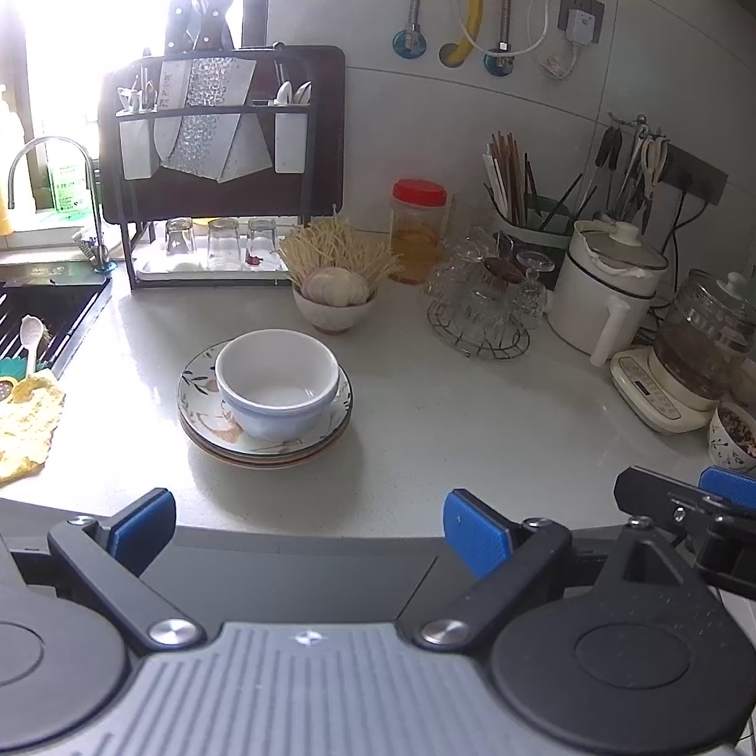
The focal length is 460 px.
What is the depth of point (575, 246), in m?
0.625
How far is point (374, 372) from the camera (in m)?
0.596
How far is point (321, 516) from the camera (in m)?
0.430
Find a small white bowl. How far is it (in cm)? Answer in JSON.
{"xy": [279, 377], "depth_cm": 49.8}
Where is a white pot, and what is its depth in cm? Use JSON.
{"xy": [601, 302], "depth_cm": 59.9}
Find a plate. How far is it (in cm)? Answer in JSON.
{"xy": [210, 424], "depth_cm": 46.5}
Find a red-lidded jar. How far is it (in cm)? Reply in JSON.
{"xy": [416, 199], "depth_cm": 69.7}
